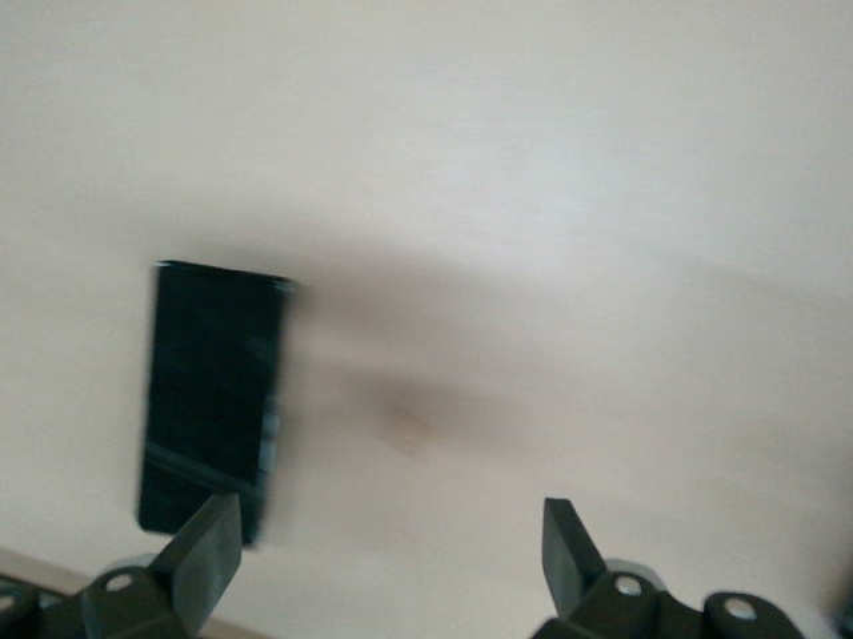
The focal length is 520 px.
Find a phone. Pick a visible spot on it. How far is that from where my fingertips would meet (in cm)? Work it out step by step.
Where the fingertips would meet: pixel (396, 509), depth ≈ 16.4 cm
Phone: pixel (211, 426), depth ≈ 27.6 cm
Forward = object depth - fingertip depth = 27.6 - 16.4 = 11.2 cm
Right of the fingertips ≈ -10.7 cm
Down from the fingertips ≈ -0.3 cm
Straight-line distance = √(forward² + right² + down²) = √(11.2² + (-10.7)² + (-0.3)²) = 15.5 cm
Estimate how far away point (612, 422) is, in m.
0.291
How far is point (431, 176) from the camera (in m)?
0.268
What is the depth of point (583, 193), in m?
0.269
